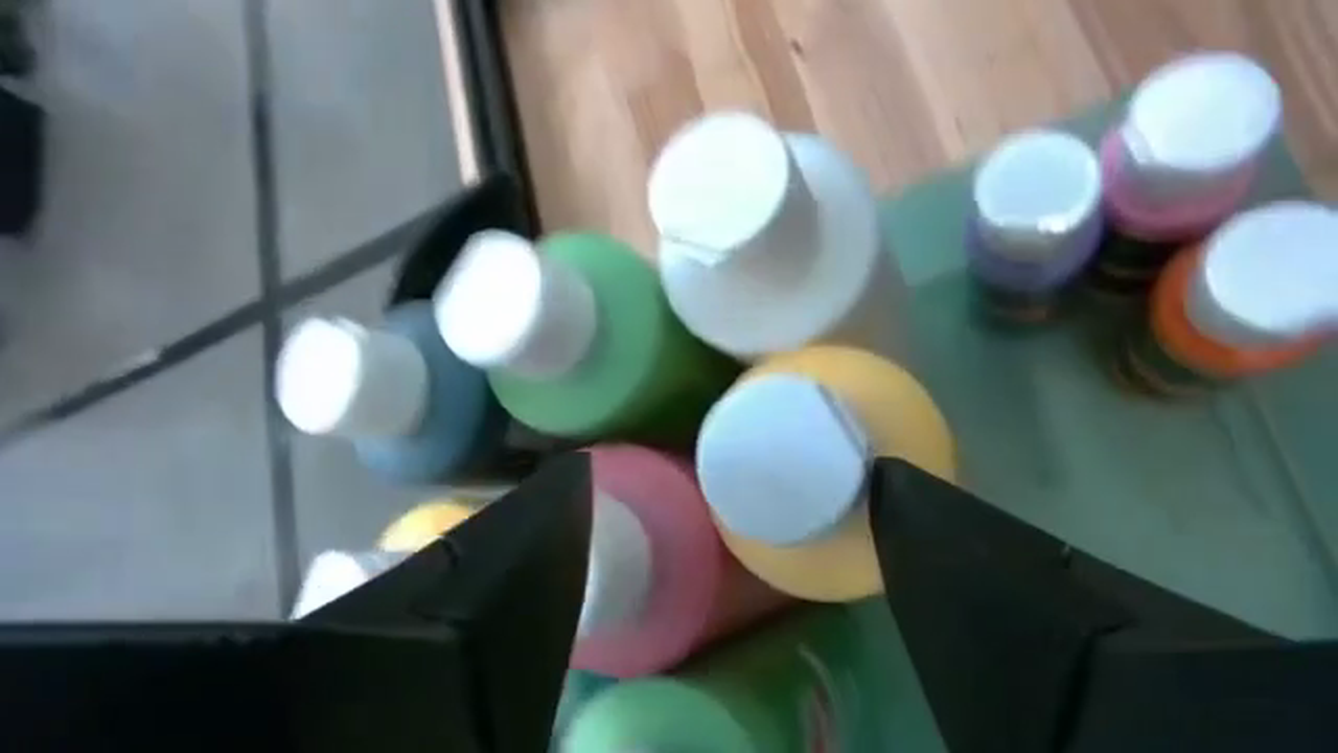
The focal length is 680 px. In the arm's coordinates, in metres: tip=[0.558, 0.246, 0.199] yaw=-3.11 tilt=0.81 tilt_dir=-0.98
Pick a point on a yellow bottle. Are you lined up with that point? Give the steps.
Yellow bottle: at (822, 471)
Where the gripper would land if lowered straight down: (739, 502)
Gap right in the picture ≈ 0.014 m
Gap up in the picture ≈ 0.004 m
Picture right, in the arm's axes = (cos(yaw), sin(yaw)) = (cos(-3.11), sin(-3.11)) = (-1.000, -0.032)
Picture up, in the arm's axes = (-sin(yaw), cos(yaw)) = (0.032, -1.000)
Move = gap right * picture right + gap up * picture up = 0.014 * (-1.000, -0.032) + 0.004 * (0.032, -1.000) = (-0.014, -0.004) m
Goal = tip + move = (0.558, 0.246) + (-0.014, -0.004) = (0.544, 0.242) m
Length of the move = sqrt((-0.014)^2 + (-0.004)^2) = 0.015 m
Lined up (within 0.02 m)? 0.015 < 0.02, so yes
